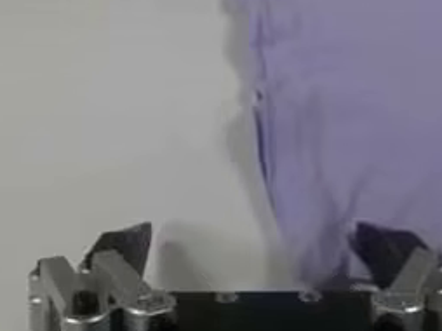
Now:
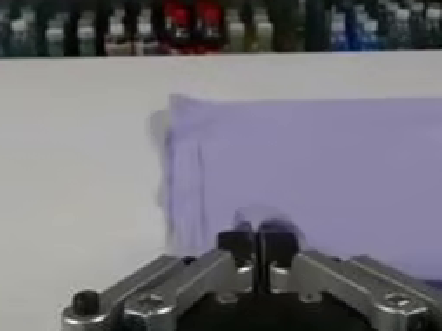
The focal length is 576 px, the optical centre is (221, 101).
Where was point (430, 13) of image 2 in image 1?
out of view
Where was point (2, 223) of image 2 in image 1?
[34, 59]
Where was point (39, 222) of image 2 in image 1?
[66, 56]
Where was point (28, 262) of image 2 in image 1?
[60, 85]
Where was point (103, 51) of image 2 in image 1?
out of view
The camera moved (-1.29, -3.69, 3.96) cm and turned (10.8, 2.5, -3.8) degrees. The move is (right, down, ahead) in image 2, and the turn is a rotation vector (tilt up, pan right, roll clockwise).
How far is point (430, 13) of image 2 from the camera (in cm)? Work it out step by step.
In image 1: out of view, so can't triangulate
Depth by eye ≈ 145.5 cm
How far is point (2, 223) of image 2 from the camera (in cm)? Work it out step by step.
In image 1: (34, 59)
Lens distortion: small
Without the rotation = (34, 59) rotated by (-10.8, -2.5, 3.8) degrees = (5, 155)
Parallax in y = 155 - 223 = -68 px
Pixels from centre = 155 - 101 = 54 px
Depth = (focal length × move down - pixels from centre × move ahead) / parallax = (576 × (-3.69) - 54 × 3.96) / (-68) = (-2125.44 - 213.84) / (-68) = -2339.28 / (-68) = 34.4 cm
